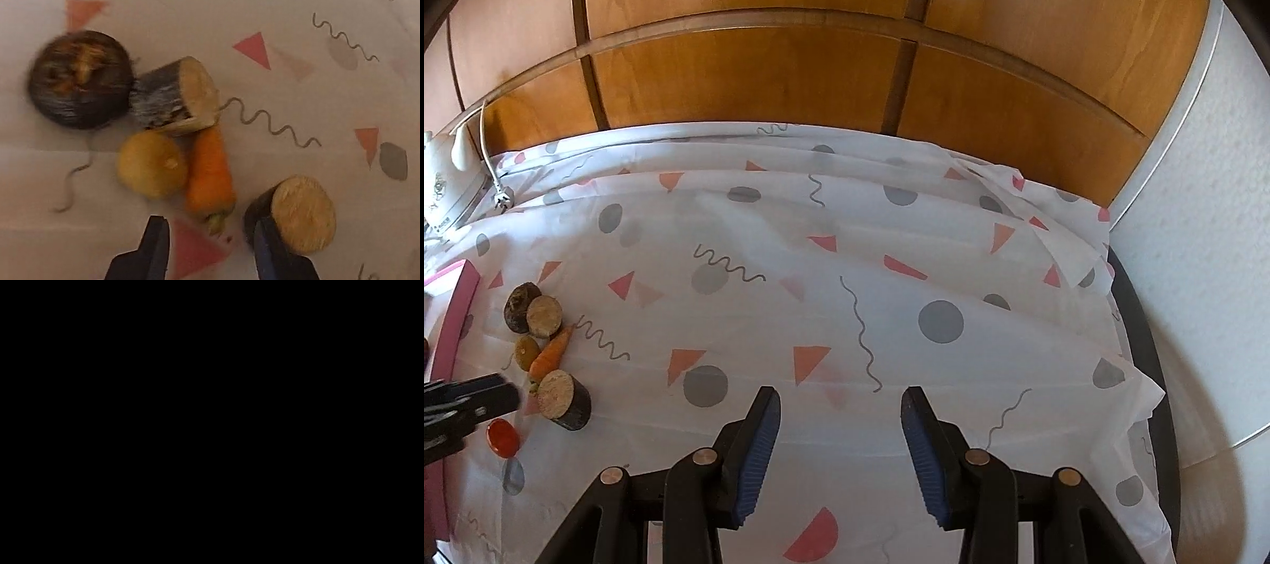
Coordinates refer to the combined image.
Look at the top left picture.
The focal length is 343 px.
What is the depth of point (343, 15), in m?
0.255
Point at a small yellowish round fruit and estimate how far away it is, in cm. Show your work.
Position in the image: (152, 163)
Endpoints: (120, 148), (186, 181)
Size in the image = sqrt((186 - 120)^2 + (181 - 148)^2) = 74 px
Physical size: about 3.0 cm
Distance = focal length * physical size / size in the image = 343 * 3.0 / 74 = 13.9 cm
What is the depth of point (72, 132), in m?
0.145
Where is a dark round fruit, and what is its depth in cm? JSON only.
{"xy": [83, 77], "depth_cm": 13.2}
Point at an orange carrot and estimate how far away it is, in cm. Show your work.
Position in the image: (210, 175)
Endpoints: (197, 137), (217, 232)
Size in the image = sqrt((217 - 197)^2 + (232 - 137)^2) = 97 px
Physical size: about 4.3 cm
Distance = focal length * physical size / size in the image = 343 * 4.3 / 97 = 15.2 cm
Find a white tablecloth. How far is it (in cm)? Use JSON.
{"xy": [324, 11], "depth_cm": 25.1}
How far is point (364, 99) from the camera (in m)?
0.228
